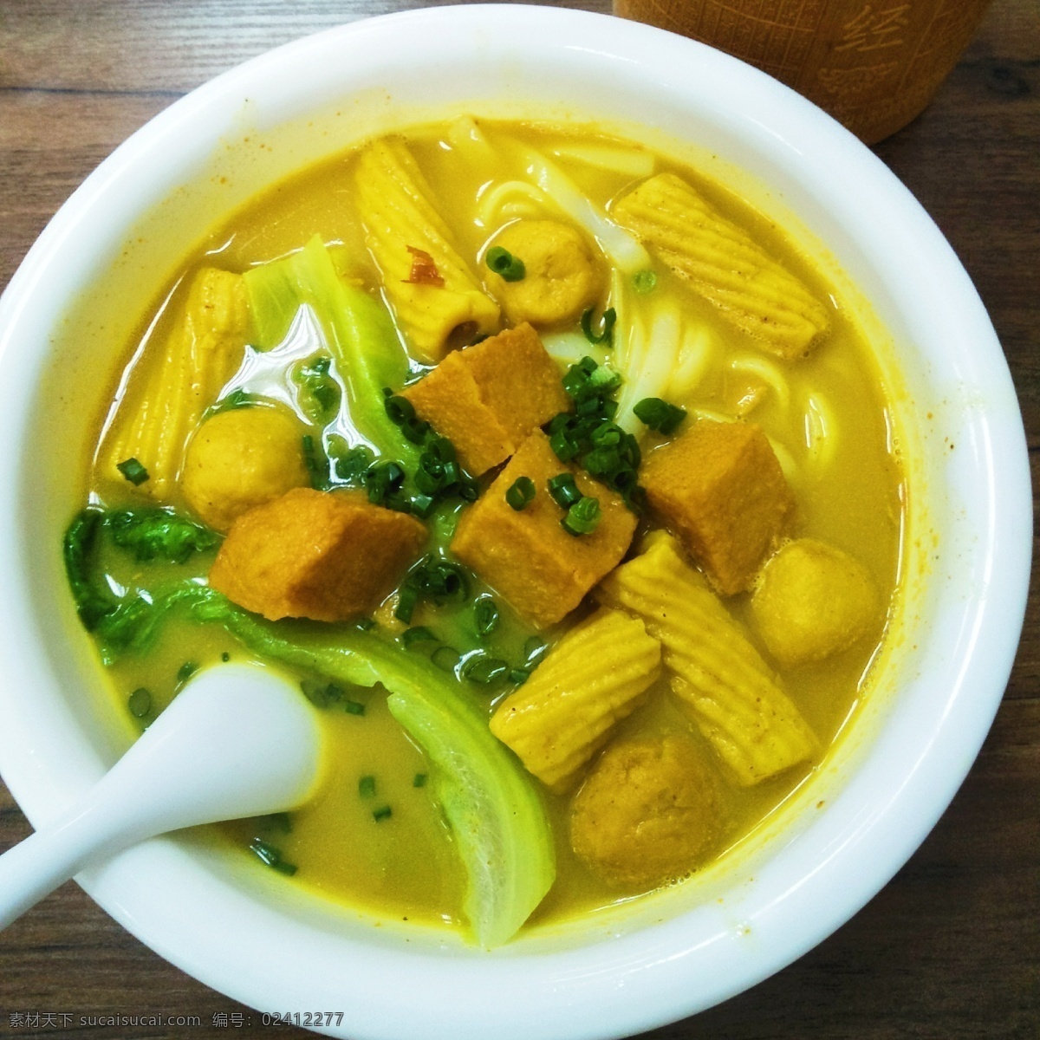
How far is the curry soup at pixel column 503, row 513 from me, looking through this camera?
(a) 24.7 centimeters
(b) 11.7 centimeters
a
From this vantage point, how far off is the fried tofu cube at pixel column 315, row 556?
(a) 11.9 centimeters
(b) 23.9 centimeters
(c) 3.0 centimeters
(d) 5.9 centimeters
b
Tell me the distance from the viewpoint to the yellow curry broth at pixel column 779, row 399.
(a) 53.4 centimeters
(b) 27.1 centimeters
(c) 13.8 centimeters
b
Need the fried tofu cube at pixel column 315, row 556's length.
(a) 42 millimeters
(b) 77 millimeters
a
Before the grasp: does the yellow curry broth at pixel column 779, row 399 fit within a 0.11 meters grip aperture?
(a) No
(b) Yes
a
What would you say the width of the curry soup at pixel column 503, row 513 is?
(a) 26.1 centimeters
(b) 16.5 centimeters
b
